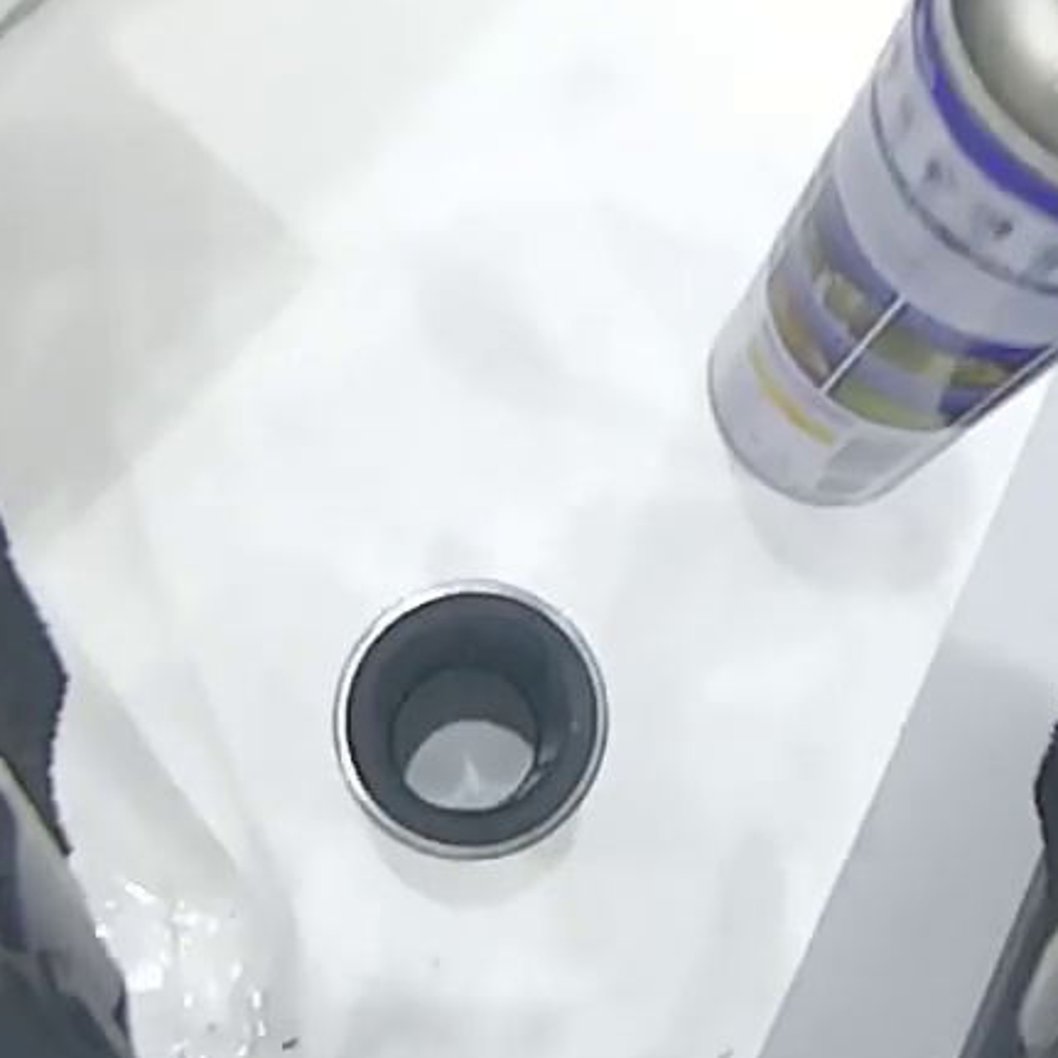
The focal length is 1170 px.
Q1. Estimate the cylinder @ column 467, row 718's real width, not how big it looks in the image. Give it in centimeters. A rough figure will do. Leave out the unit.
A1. 5

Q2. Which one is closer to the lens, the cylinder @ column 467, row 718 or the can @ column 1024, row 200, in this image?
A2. can

